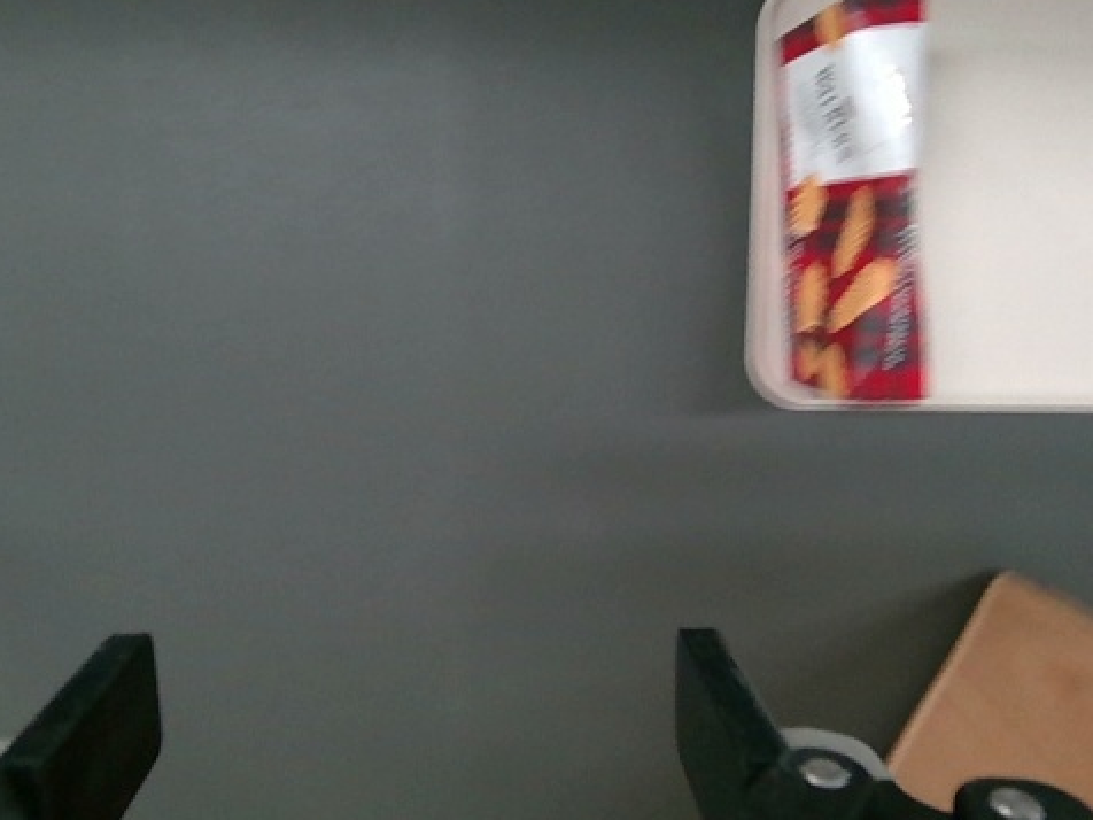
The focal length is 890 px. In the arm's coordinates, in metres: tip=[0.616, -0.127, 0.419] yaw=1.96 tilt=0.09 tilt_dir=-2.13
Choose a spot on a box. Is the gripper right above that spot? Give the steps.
Box: pixel (857, 194)
Where the gripper would land: (488, 377)
Offset right in the picture ~ 0.200 m
Offset up in the picture ~ 0.106 m
Picture right, in the arm's axes = (cos(yaw), sin(yaw)) = (cos(1.96), sin(1.96)) = (-0.379, 0.925)
Picture up, in the arm's axes = (-sin(yaw), cos(yaw)) = (-0.925, -0.379)
Move = offset right * picture right + offset up * picture up = 0.200 * (-0.379, 0.925) + 0.106 * (-0.925, -0.379) = (-0.174, 0.145) m
New position = tip + move = (0.616, -0.127) + (-0.174, 0.145) = (0.442, 0.018) m
Length of the move = sqrt((-0.174)**2 + 0.145**2) = 0.226 m
Lined up (within 0.02 m)? 0.226 >= 0.02, so no
